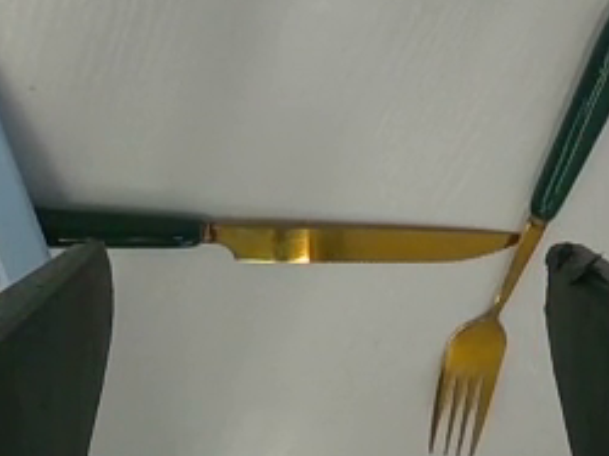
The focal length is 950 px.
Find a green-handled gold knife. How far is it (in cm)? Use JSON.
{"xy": [276, 242], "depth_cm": 34.0}
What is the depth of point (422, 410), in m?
0.39
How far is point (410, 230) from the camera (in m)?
0.34
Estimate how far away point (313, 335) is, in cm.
36.6
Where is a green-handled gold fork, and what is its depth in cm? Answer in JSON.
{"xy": [471, 364], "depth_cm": 37.5}
